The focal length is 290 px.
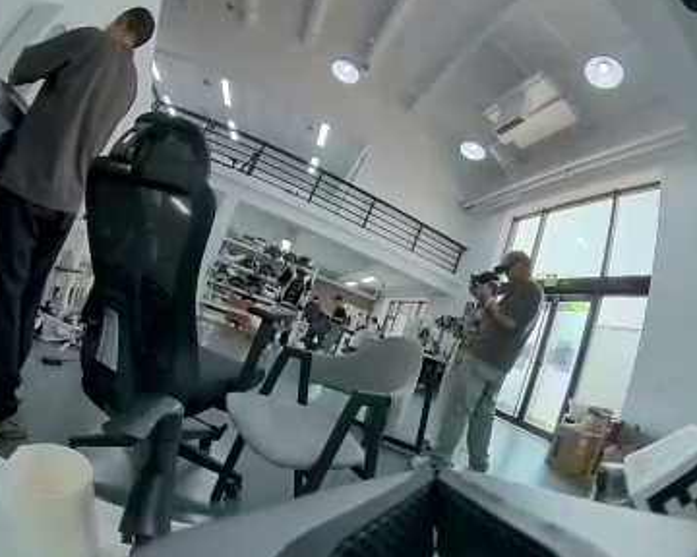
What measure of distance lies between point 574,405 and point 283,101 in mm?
7508

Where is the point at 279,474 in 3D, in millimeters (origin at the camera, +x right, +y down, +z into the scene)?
(-358, 866, 1180)

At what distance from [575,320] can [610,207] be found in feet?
6.620

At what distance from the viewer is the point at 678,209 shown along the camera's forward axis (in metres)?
2.157

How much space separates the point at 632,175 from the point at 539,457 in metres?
4.338

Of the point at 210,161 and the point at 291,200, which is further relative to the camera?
the point at 291,200

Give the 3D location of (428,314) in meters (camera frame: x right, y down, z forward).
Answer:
(1.655, 0.734, 5.916)

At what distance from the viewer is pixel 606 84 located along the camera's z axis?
8.414 ft

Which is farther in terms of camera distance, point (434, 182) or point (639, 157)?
point (434, 182)

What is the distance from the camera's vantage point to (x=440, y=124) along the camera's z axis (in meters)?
5.877

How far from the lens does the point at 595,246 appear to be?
11.940ft

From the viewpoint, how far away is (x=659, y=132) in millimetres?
2394

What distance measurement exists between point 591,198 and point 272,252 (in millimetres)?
5946

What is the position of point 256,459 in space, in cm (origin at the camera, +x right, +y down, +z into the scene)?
(-48.3, 83.6, 126.8)

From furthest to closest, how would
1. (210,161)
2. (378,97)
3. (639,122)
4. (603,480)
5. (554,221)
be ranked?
(378,97), (554,221), (639,122), (210,161), (603,480)

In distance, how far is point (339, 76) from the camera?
4783mm

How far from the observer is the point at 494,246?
5.662 meters

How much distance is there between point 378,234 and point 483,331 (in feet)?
14.393

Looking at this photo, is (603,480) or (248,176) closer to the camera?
(603,480)

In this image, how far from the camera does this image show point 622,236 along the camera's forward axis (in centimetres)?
317.3

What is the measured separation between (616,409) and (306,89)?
304.01 inches

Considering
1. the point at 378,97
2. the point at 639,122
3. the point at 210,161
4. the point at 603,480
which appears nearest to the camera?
the point at 603,480

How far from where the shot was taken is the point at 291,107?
19.672ft
